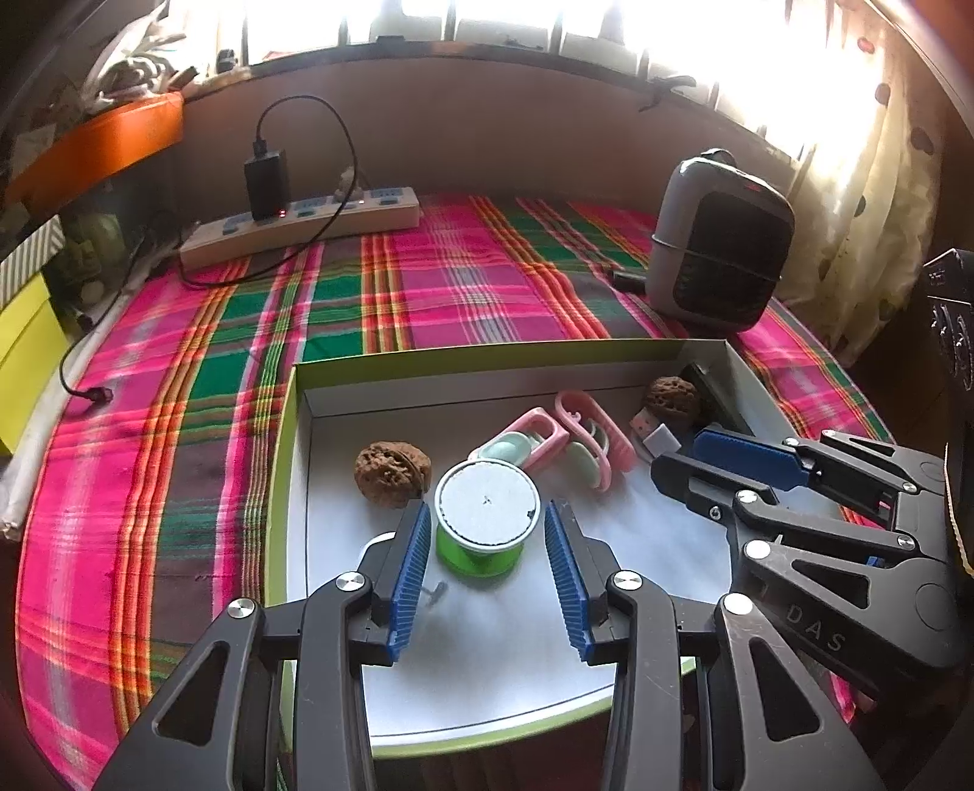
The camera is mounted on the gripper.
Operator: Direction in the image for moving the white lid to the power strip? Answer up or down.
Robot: Up
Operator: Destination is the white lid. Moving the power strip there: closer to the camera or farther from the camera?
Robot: Closer
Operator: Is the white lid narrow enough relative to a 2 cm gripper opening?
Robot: No
